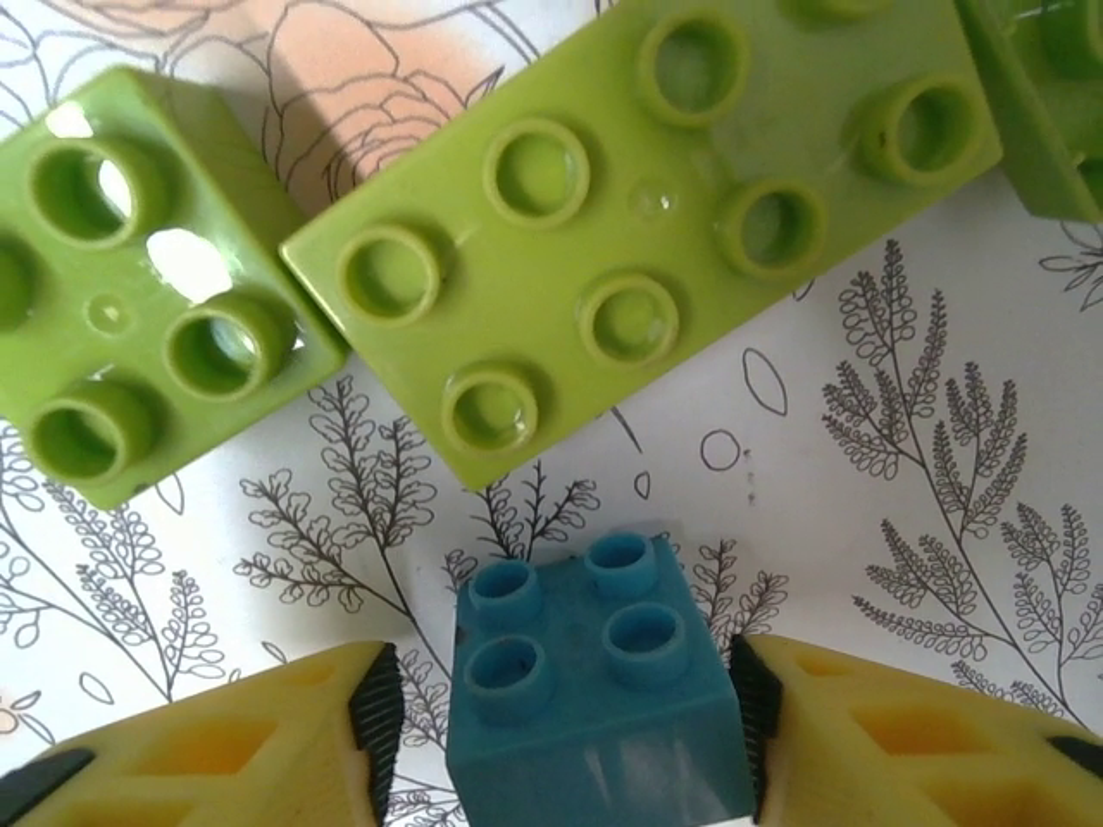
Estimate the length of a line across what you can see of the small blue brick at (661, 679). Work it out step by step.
True size ≈ 3.8 cm
Opposite edges: (452, 679), (776, 679)
Apparent size = 776 - 452 = 324 px
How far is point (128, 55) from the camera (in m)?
0.071
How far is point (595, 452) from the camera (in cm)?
9.3
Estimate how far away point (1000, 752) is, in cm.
6.0
